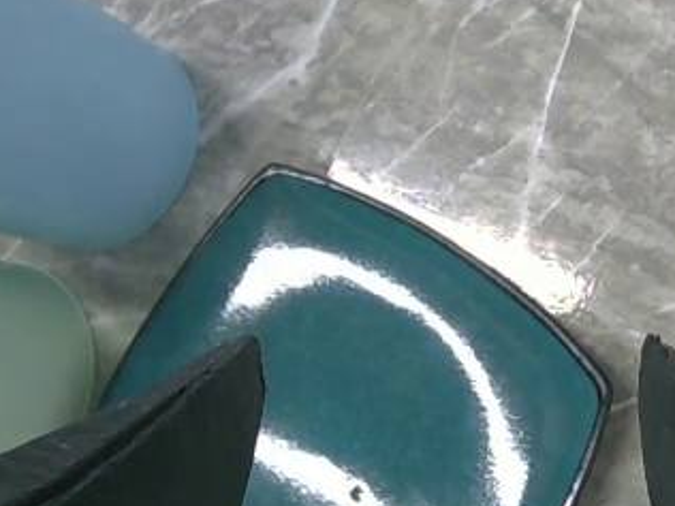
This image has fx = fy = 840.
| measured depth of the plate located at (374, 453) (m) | 0.320 |
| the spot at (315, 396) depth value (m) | 0.334 |
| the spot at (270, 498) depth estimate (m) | 0.335 |
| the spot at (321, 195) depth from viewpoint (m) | 0.341 |
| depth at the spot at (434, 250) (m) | 0.319 |
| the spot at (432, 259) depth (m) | 0.319 |
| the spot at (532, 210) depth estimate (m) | 0.329 |
